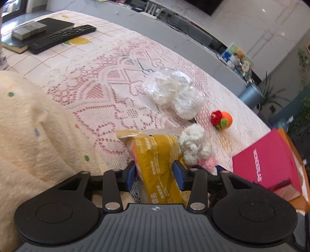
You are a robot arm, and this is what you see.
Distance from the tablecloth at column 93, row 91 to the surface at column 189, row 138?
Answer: 163 millimetres.
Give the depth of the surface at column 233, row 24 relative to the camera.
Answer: 1176 millimetres.
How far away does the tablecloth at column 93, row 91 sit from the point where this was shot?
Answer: 210 millimetres.
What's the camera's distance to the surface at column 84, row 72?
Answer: 223 millimetres.
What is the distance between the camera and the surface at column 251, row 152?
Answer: 238 millimetres.
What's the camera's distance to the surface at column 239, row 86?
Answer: 1516 millimetres.
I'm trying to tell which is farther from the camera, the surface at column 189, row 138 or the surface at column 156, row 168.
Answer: The surface at column 189, row 138.
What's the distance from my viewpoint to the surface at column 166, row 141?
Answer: 145 millimetres.
